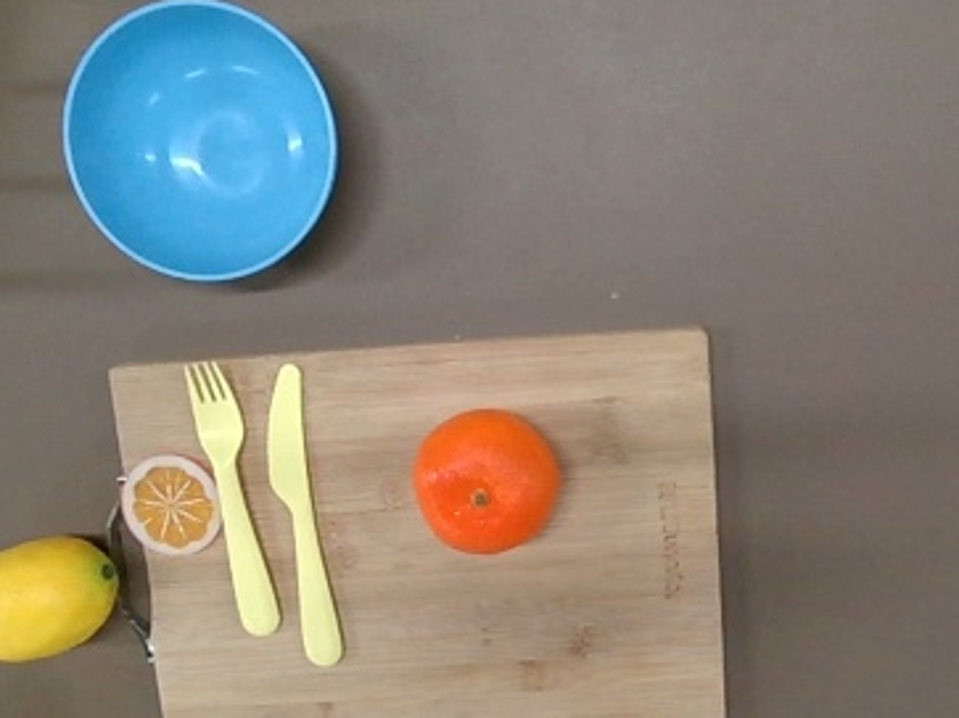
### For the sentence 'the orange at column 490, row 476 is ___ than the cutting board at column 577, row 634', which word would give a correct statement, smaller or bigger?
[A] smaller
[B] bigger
A

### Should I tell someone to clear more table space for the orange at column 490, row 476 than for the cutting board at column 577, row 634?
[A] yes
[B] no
B

